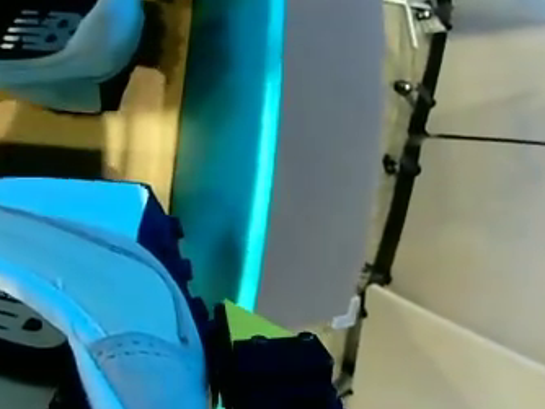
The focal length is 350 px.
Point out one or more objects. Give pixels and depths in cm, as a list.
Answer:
- box (240, 96): 17.3 cm

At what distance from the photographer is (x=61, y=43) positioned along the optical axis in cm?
17.2

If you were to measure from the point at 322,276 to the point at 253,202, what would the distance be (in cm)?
24.5

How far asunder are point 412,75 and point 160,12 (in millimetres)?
1583

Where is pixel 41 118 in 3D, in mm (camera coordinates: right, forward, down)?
(-170, 209, -63)

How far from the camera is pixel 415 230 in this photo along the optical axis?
1400 millimetres

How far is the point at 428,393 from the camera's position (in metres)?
1.130

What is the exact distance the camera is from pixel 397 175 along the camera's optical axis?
5.052 ft

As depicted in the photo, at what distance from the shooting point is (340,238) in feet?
1.260

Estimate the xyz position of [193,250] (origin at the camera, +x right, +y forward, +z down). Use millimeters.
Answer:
(-52, 225, 31)

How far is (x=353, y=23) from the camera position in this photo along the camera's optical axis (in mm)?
346

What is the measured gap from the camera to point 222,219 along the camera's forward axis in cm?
18.8

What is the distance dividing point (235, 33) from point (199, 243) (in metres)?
0.130

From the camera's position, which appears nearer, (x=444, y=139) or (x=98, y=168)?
(x=98, y=168)

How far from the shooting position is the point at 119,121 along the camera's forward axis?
0.241 m

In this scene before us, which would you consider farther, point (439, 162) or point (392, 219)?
point (392, 219)

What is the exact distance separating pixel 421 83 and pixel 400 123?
0.264 metres

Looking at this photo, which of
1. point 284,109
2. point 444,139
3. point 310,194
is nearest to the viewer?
point 284,109
